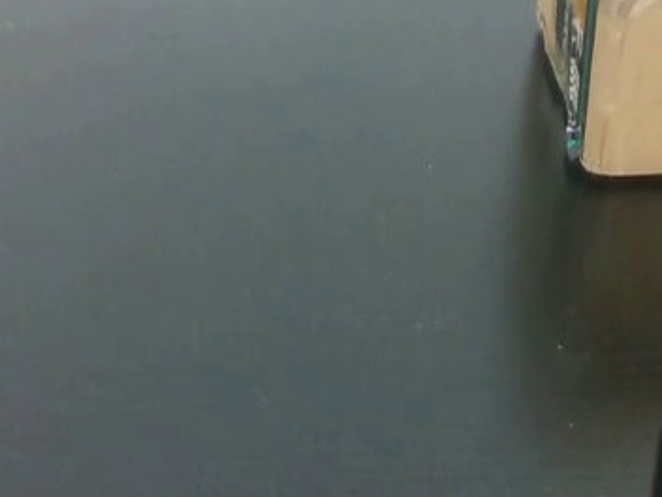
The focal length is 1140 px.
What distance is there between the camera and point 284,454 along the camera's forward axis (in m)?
0.272

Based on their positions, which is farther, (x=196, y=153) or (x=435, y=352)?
(x=196, y=153)

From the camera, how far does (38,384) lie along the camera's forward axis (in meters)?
0.293

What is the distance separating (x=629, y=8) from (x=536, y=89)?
0.083 meters

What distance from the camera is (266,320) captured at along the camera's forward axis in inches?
12.12

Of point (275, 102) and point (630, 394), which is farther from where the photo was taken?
point (275, 102)

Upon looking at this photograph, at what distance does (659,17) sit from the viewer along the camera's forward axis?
31.0 centimetres

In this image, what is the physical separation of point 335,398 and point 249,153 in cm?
11.1

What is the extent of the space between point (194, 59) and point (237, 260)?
4.58 inches

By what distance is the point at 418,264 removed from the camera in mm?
323

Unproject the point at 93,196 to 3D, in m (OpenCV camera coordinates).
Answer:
(-0.074, -0.016, 0.354)

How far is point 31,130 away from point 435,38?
148 mm

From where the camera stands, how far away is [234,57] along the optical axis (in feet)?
1.363

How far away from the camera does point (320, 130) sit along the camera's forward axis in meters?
0.377

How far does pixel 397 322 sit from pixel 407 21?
16.3cm

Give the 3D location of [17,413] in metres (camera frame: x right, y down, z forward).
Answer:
(-0.079, 0.041, 0.286)

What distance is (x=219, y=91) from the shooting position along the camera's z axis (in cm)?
39.8

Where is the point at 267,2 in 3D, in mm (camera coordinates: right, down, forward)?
(-25, -96, 446)

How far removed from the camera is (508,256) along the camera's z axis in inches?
12.76

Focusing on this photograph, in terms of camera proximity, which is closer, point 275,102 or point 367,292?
point 367,292

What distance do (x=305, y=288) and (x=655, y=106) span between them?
0.370ft
